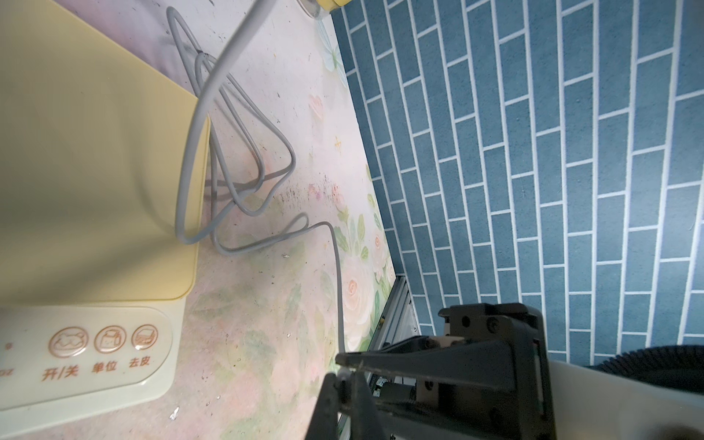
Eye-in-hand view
1. In the wrist camera image, what side-to-side and up-down translation aligns the tool tip with the yellow-topped electronic scale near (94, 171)?
Translate 121 mm to the left and 60 mm up.
2. how far do I still have to push forward to be even with the yellow-topped electronic scale
Estimated 58 mm.
